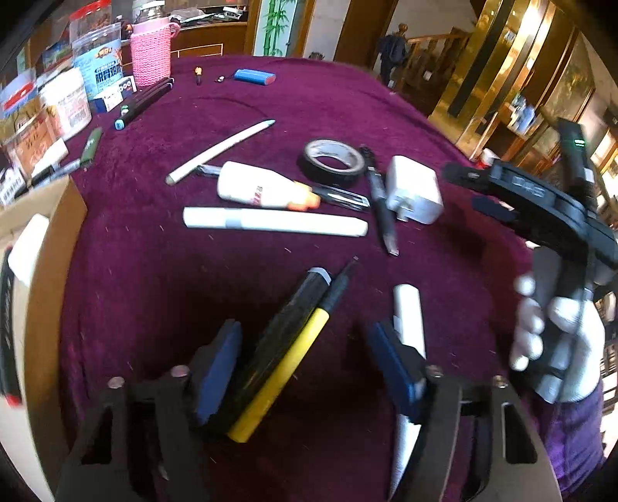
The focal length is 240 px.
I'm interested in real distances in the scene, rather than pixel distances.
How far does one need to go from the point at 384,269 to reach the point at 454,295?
0.219ft

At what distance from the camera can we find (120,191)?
0.494ft

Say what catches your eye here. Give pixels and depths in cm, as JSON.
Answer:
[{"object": "glue bottle", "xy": [263, 185], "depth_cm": 14.9}, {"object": "white stylus", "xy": [220, 151], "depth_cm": 19.1}, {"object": "long white marker", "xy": [274, 224], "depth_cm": 15.4}, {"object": "yellow pen", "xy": [286, 367], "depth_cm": 10.9}, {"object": "blue lighter", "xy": [255, 75], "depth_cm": 30.4}, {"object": "dark pen", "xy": [382, 205], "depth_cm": 18.4}]

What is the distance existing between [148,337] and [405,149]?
13.19 inches

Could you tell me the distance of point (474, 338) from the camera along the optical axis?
145 millimetres

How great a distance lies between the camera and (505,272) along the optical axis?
193mm

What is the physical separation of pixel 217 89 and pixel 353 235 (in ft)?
1.073

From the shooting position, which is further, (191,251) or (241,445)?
(191,251)

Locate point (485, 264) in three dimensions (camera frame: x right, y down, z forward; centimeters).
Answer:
(18.0, 0.5, 19.1)

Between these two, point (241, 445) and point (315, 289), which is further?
point (315, 289)

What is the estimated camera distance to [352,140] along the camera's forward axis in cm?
25.0

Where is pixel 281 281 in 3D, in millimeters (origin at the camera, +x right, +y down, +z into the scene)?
(-16, 13, 141)

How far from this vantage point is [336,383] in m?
0.116

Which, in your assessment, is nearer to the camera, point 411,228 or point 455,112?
point 411,228

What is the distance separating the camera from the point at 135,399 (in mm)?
55

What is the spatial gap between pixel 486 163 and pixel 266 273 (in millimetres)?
2440

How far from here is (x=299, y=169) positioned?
20.1 centimetres

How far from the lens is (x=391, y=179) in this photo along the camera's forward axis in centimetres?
19.7
